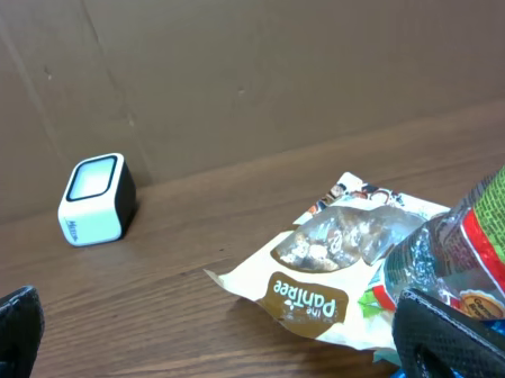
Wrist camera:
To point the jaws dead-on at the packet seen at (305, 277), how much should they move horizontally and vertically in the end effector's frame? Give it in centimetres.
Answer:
Go 7.4 cm right and 13.4 cm down.
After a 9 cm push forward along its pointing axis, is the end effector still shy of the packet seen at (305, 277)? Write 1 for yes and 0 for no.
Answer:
1
